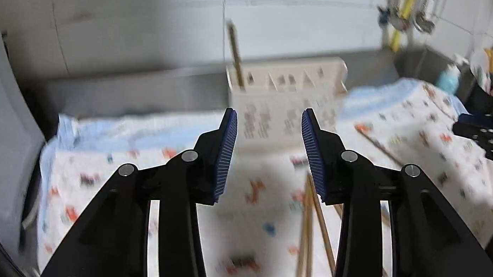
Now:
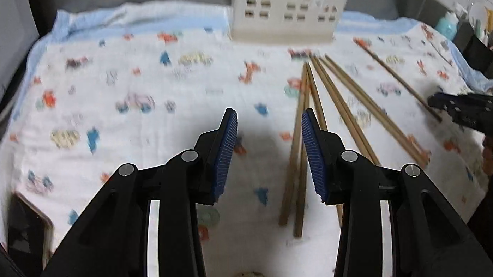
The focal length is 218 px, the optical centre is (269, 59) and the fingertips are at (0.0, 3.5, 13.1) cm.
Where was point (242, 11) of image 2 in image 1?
[242, 133]
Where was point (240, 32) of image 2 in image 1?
[242, 149]
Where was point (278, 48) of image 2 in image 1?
[281, 157]
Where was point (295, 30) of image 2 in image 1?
[296, 139]
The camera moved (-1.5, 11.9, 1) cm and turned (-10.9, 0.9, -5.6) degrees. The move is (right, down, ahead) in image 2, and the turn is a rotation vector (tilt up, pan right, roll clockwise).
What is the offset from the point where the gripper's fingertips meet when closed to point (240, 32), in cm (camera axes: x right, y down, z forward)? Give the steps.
In image 1: (242, 149)
Lens distortion: too large to triangulate
Estimated depth ~ 34.6 cm
Right of the camera ~ -4.7 cm
Down from the camera ~ -4.4 cm
Offset = (right, down, depth) - fingertips = (-4.7, -4.4, 34.6) - (0.0, 3.5, 13.1) = (-4.7, -7.9, 21.5) cm
Would the fingertips close on that exact spot? no
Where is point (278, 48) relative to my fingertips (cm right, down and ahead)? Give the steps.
In image 1: (281, 157)
Lens distortion: too large to triangulate
Estimated depth ~ 36.2 cm
Right of the camera = (x - centre x) * depth / focal length = (278 - 269) * 36.2 / 218 = 1.5 cm
Down from the camera = (y - centre y) * depth / focal length = (48 - 59) * 36.2 / 218 = -1.8 cm
Offset = (right, down, depth) - fingertips = (1.5, -1.8, 36.2) - (0.0, 3.5, 13.1) = (1.5, -5.3, 23.1) cm
Would the fingertips close on that exact spot? no
